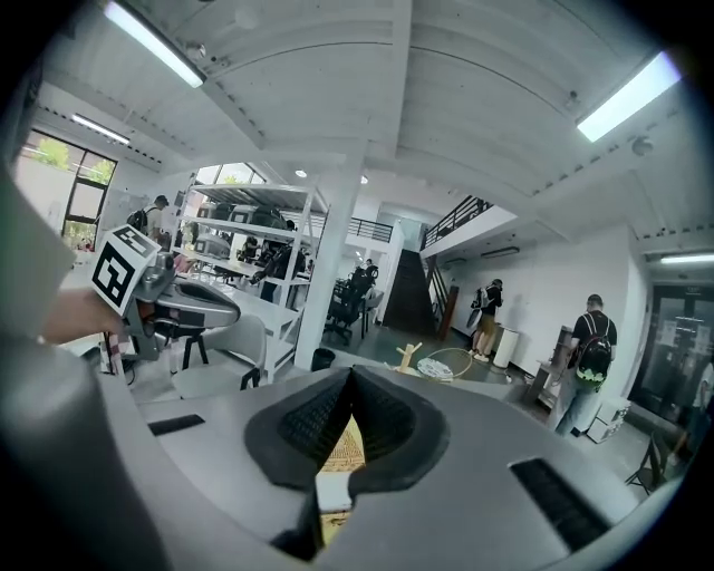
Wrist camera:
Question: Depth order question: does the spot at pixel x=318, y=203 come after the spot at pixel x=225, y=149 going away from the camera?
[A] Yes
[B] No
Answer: [B] No

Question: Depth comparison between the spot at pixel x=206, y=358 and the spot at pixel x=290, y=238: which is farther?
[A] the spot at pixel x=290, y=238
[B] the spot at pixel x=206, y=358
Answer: [A] the spot at pixel x=290, y=238

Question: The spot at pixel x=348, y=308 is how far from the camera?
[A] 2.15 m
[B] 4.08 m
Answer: [A] 2.15 m

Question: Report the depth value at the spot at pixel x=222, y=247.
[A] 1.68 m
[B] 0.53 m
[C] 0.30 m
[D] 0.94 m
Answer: [A] 1.68 m

